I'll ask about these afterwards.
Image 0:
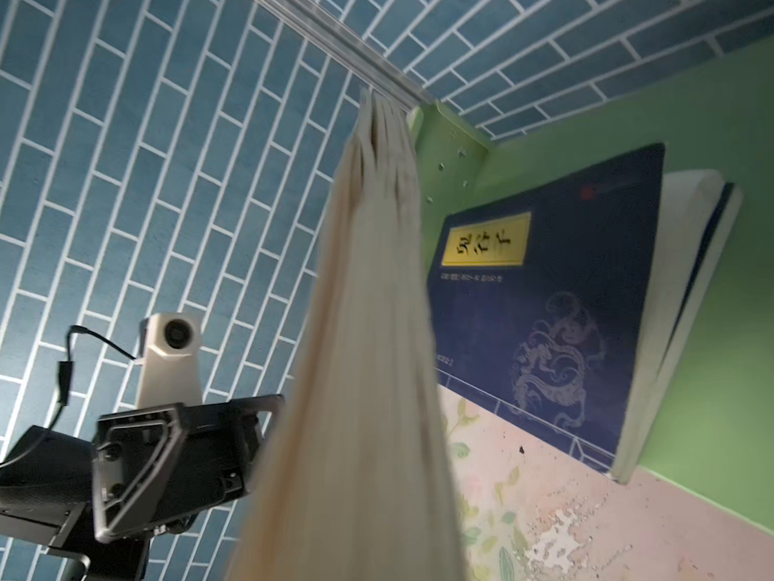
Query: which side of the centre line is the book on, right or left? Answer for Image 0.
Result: right
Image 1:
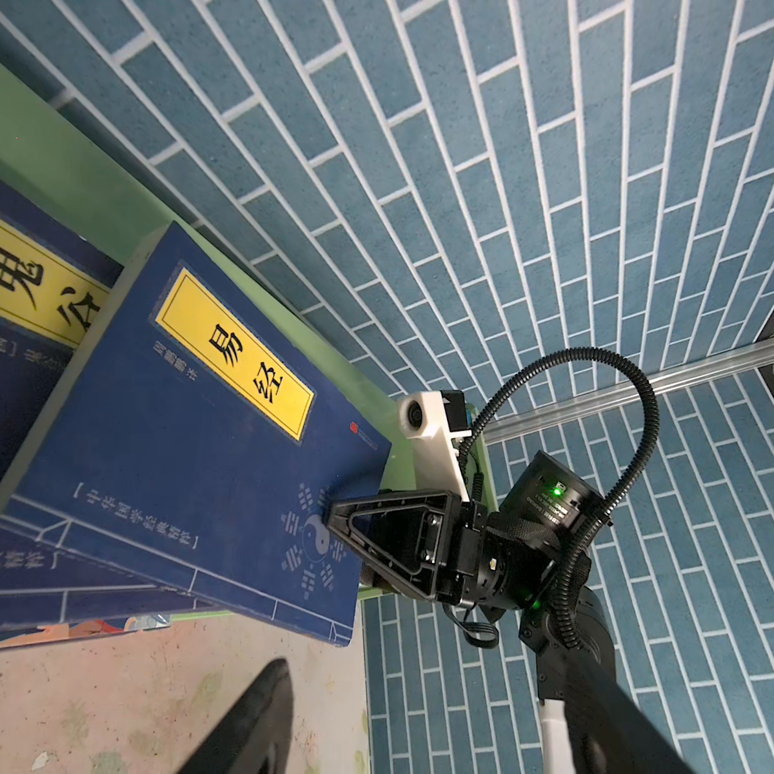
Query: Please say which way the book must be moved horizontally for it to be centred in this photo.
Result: right
